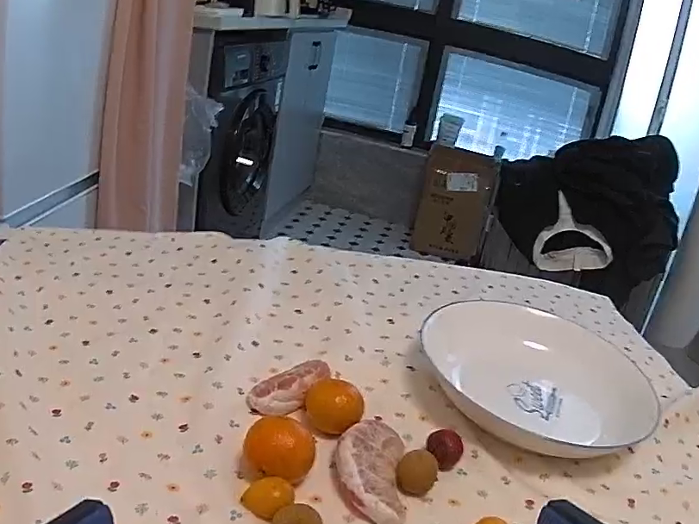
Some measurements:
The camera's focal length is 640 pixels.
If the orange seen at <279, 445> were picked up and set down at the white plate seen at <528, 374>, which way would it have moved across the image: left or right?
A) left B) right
B)
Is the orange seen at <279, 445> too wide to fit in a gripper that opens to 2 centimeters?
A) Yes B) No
A)
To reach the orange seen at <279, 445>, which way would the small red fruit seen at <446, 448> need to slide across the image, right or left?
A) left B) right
A)
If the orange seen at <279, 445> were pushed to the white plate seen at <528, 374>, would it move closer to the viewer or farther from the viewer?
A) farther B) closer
A)
